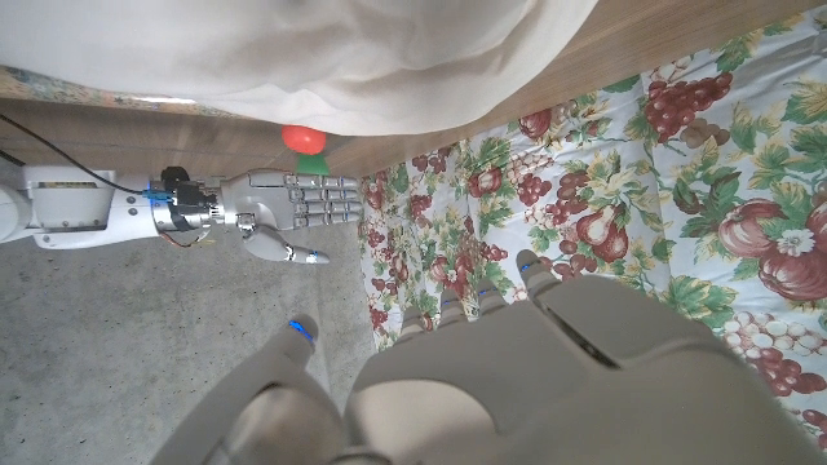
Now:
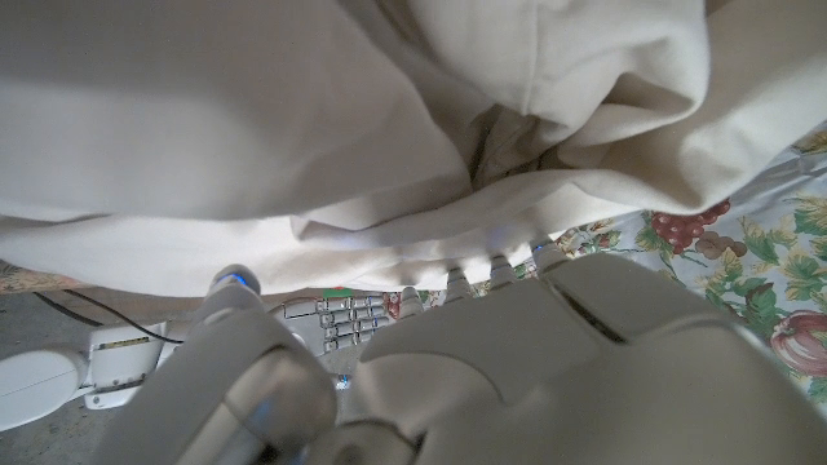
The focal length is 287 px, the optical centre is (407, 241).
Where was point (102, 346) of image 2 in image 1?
[42, 185]
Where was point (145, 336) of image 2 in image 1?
[92, 181]
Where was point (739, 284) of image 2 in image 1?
[710, 173]
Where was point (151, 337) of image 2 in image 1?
[100, 183]
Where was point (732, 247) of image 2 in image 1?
[715, 135]
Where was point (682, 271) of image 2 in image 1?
[661, 161]
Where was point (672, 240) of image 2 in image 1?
[660, 128]
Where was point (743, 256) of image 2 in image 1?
[723, 144]
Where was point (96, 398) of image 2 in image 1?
[46, 237]
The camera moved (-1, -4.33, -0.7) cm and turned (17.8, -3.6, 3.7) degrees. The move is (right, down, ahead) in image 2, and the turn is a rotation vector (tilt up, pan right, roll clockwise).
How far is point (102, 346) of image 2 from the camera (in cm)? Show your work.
Match in image 1: (42, 185)
Lens distortion: small, but non-square pixels can throw off triangulation
Depth ≈ 33.4 cm
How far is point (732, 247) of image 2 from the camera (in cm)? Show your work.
Match in image 1: (715, 135)
Lens distortion: small, but non-square pixels can throw off triangulation
Depth ≈ 38.4 cm
